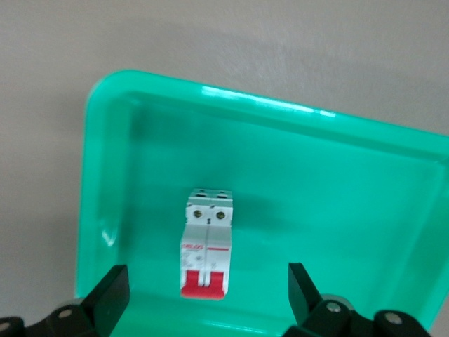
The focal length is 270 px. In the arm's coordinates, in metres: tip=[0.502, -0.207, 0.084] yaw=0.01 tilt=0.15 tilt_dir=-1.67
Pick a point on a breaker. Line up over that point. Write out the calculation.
Breaker: pixel (206, 236)
Going straight down, the gripper lands at: (211, 243)
Error right in the image ~ -0.003 m
Error up in the image ~ 0.002 m
Image right, in the arm's axes = (cos(yaw), sin(yaw)) = (cos(0.01), sin(0.01)) = (1.000, 0.010)
Image up, in the arm's axes = (-sin(yaw), cos(yaw)) = (-0.010, 1.000)
Move = error right * image right + error up * image up = -0.003 * (1.000, 0.010) + 0.002 * (-0.010, 1.000) = (-0.003, 0.002) m
New position = tip + move = (0.502, -0.207) + (-0.003, 0.002) = (0.499, -0.205) m
Length of the move = sqrt((-0.003)**2 + 0.002**2) = 0.004 m
Lined up already (within 0.02 m)? 0.004 < 0.02, so yes
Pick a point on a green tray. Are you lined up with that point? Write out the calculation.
Green tray: pixel (342, 194)
Going straight down, the gripper lands at: (211, 243)
Error right in the image ~ 0.116 m
Error up in the image ~ 0.012 m
Image right, in the arm's axes = (cos(yaw), sin(yaw)) = (cos(0.01), sin(0.01)) = (1.000, 0.010)
Image up, in the arm's axes = (-sin(yaw), cos(yaw)) = (-0.010, 1.000)
Move = error right * image right + error up * image up = 0.116 * (1.000, 0.010) + 0.012 * (-0.010, 1.000) = (0.116, 0.013) m
New position = tip + move = (0.502, -0.207) + (0.116, 0.013) = (0.618, -0.194) m
Length of the move = sqrt(0.116**2 + 0.013**2) = 0.117 m
Lined up (within 0.02 m)? 0.117 >= 0.02, so no
